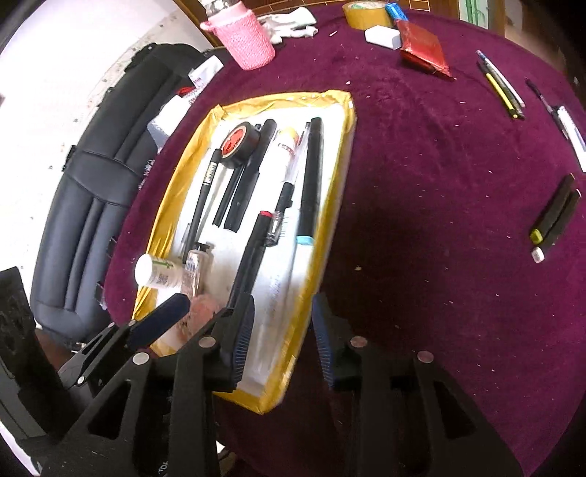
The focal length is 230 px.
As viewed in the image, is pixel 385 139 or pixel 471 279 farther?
pixel 385 139

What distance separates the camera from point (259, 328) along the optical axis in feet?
0.62

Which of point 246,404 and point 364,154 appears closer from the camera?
point 246,404

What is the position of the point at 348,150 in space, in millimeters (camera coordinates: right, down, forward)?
(60, -82, 186)

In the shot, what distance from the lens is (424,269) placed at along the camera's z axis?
15.7 cm

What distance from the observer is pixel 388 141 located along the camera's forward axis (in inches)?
7.89

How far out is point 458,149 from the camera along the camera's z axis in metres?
0.17

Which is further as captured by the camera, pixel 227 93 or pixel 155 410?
pixel 227 93

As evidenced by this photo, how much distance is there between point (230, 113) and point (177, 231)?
167mm

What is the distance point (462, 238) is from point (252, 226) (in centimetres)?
20.1

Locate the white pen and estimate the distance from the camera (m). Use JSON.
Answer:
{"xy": [282, 290], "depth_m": 0.191}

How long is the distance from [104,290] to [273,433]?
0.39 meters

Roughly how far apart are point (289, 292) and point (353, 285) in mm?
54

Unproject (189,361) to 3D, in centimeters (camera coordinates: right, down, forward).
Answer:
(-3.2, 4.2, 6.7)

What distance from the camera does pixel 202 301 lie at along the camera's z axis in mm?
199

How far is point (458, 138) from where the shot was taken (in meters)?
0.17

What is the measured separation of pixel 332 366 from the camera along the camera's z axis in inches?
2.79

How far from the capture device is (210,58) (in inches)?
30.04
